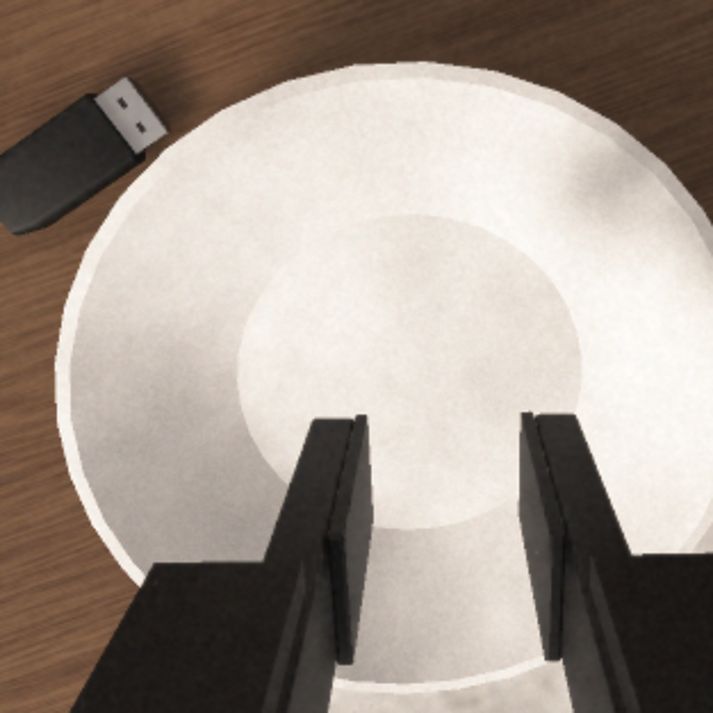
Operator: how about the plug located at (x=71, y=158), is it farther than 100 mm from the camera
True or false?
Robot: True
Operator: i need the depth for the plate located at (x=408, y=317)
Robot: About 167 mm.
Operator: Tell me the distance between the plug located at (x=71, y=158) and pixel (x=422, y=388).
Robot: Straight line: 97 mm.
Operator: distance from camera to pixel (x=527, y=206)?
Robot: The camera is 149 mm from pixel (x=527, y=206).
Operator: how far away is pixel (x=556, y=183) from the camera in this shot
Robot: Maybe 141 mm.
